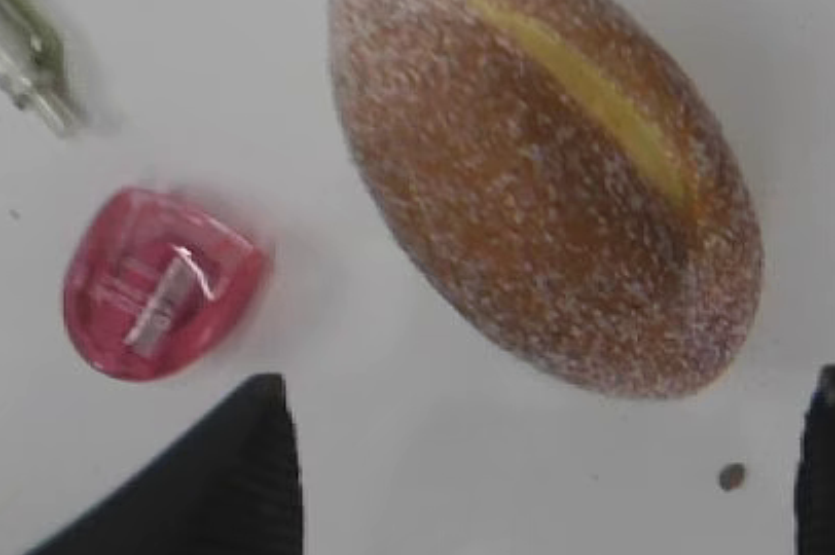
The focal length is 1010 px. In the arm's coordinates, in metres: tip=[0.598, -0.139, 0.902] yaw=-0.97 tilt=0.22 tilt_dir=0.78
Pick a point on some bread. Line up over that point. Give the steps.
Bread: pixel (539, 155)
Spot straight below the gripper: (550, 269)
Gap right in the picture: about -0.002 m
Gap up in the picture: about 0.020 m
Picture right, in the arm's axes = (cos(yaw), sin(yaw)) = (cos(-0.97), sin(-0.97)) = (0.565, -0.825)
Picture up, in the arm's axes = (-sin(yaw), cos(yaw)) = (0.825, 0.565)
Move = gap right * picture right + gap up * picture up = -0.002 * (0.565, -0.825) + 0.020 * (0.825, 0.565) = (0.015, 0.013) m
Goal = tip + move = (0.598, -0.139) + (0.015, 0.013) = (0.613, -0.126) m
Length of the move = sqrt(0.015^2 + 0.013^2) = 0.01985 m
Lined up already (within 0.02 m)? 0.01985 < 0.02, so yes
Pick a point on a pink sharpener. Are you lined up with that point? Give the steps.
Pink sharpener: pixel (159, 284)
Spot straight below the gripper: (550, 269)
Gap right in the picture: about -0.087 m
Gap up in the picture: about -0.017 m
Picture right, in the arm's axes = (cos(yaw), sin(yaw)) = (cos(-0.97), sin(-0.97)) = (0.565, -0.825)
Picture up, in the arm's axes = (-sin(yaw), cos(yaw)) = (0.825, 0.565)
Move = gap right * picture right + gap up * picture up = -0.087 * (0.565, -0.825) + (-0.017) * (0.825, 0.565) = (-0.063, 0.062) m
Goal = tip + move = (0.598, -0.139) + (-0.063, 0.062) = (0.535, -0.077) m
Length of the move = sqrt((-0.063)^2 + 0.062^2) = 0.088 m
Lined up (within 0.02 m)? 0.088 >= 0.02, so no
